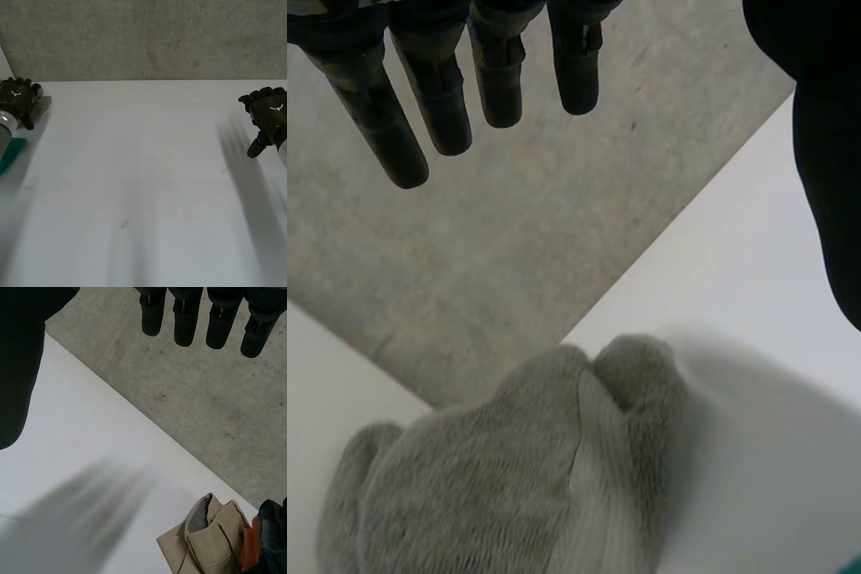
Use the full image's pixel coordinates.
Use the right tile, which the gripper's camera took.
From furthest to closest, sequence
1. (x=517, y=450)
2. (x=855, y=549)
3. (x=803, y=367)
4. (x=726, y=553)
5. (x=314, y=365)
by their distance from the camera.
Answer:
(x=314, y=365)
(x=517, y=450)
(x=803, y=367)
(x=726, y=553)
(x=855, y=549)

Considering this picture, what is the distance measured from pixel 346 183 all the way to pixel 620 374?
0.339 meters

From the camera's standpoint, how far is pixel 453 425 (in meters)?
0.275

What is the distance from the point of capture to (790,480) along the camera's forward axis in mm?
160

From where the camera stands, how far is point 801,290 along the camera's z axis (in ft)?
0.764

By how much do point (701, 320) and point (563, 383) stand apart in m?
0.096

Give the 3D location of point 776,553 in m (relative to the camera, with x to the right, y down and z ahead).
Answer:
(0.065, 0.085, 0.146)

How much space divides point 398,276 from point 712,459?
374 millimetres

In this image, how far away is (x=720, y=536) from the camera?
0.167 metres

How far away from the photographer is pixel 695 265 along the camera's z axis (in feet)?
1.200

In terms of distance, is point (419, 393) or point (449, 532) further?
point (419, 393)

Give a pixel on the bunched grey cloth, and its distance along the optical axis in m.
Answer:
[508, 480], 0.233 m

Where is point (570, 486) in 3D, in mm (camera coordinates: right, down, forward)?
(-2, 93, 218)

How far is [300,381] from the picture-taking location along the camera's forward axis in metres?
0.383

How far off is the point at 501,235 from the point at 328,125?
187 mm

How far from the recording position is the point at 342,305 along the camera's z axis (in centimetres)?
47.3

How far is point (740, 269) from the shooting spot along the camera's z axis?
0.300 metres

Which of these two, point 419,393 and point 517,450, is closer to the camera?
point 517,450
